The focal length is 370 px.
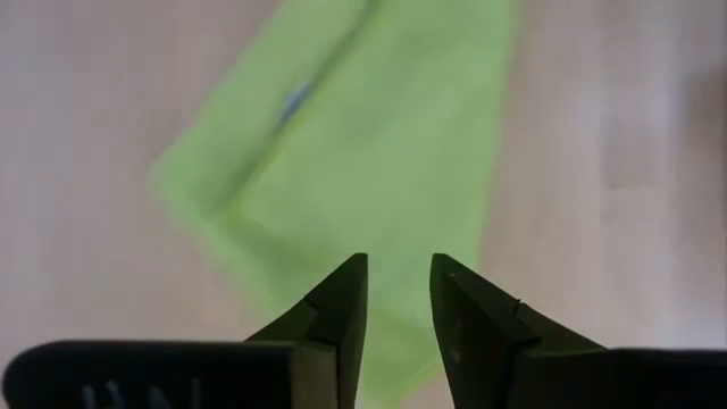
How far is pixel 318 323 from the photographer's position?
6.4 centimetres

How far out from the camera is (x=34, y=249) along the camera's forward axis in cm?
18.1

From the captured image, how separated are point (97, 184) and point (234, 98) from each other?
0.081 metres

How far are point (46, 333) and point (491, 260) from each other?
238 millimetres

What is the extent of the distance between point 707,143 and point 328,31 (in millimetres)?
237

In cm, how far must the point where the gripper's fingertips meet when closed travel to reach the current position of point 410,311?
10.9

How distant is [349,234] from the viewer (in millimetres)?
200

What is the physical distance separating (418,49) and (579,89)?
0.319 ft

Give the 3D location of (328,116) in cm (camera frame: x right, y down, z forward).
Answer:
(-2.0, -4.8, 19.4)

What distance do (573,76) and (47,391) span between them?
247mm

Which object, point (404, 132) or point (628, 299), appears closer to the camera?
point (404, 132)

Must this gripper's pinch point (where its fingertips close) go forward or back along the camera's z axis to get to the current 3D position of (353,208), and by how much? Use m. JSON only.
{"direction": "forward", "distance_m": 0.089}

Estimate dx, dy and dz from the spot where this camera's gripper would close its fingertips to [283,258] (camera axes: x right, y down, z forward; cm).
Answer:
(-5.4, 0.8, 8.7)

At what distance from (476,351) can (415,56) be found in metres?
0.167

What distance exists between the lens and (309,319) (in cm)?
6.6

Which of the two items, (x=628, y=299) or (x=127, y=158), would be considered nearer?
(x=127, y=158)

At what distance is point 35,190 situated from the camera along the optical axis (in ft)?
0.588

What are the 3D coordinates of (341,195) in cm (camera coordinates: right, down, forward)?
(-1.4, -0.6, 19.7)

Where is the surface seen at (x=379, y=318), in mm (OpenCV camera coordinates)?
(8, 62, 207)

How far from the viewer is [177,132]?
0.608ft

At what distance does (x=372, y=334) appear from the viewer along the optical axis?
0.207 meters

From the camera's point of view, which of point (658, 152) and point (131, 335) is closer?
point (131, 335)

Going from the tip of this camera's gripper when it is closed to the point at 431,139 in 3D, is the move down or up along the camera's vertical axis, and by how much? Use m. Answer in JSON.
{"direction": "up", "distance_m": 0.057}

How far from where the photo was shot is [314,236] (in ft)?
0.647

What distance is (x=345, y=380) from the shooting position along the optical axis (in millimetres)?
67
